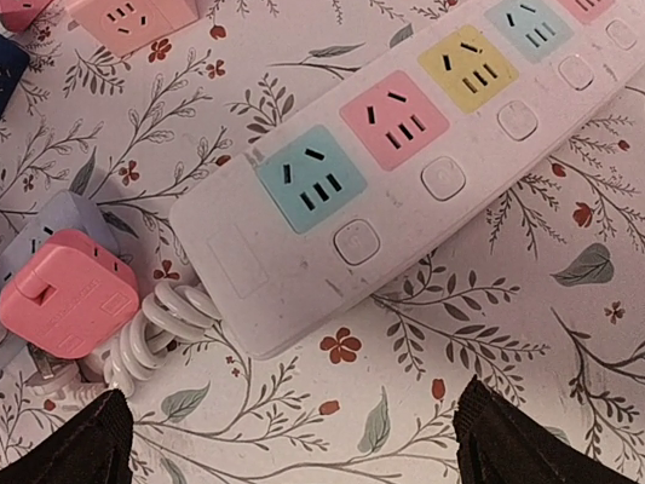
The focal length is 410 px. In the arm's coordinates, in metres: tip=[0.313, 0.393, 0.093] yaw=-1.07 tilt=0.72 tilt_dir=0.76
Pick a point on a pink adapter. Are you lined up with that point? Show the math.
Pink adapter: pixel (73, 297)
Where the gripper would land, going straight down: (336, 366)
Gap right in the image ≈ -0.117 m
Gap up in the image ≈ 0.031 m
Image right, in the arm's axes = (cos(yaw), sin(yaw)) = (cos(-1.07), sin(-1.07)) = (0.480, -0.877)
Image up, in the arm's axes = (-sin(yaw), cos(yaw)) = (0.877, 0.480)
Move = gap right × image right + gap up × image up = -0.117 × (0.480, -0.877) + 0.031 × (0.877, 0.480) = (-0.029, 0.117) m
Target = tip + move = (0.313, 0.393) + (-0.029, 0.117) = (0.284, 0.510) m
Length of the move = √((-0.029)² + 0.117²) = 0.121 m
Lined up (within 0.02 m)? 0.121 ≥ 0.02, so no
